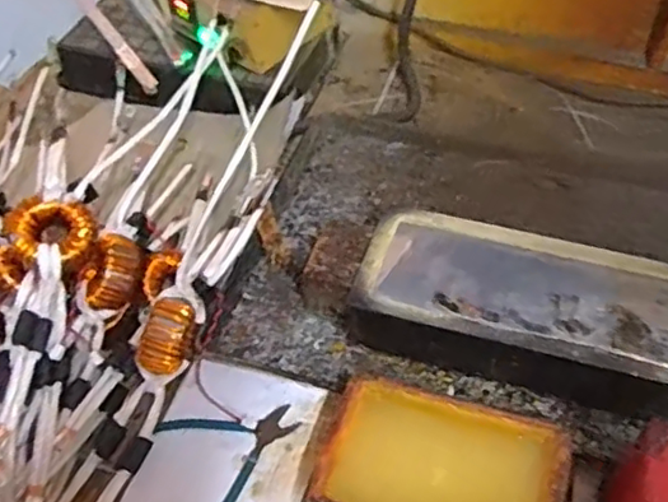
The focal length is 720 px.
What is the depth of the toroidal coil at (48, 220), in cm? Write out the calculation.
Edge pixels: (4, 230), (97, 230)
Real span ≈ 9.0 cm
Span in the image = 97 − 4 = 93 px
Distance = focal length × real span ÷ span in the image = 720 × 9.0 ÷ 93 = 69.7 cm
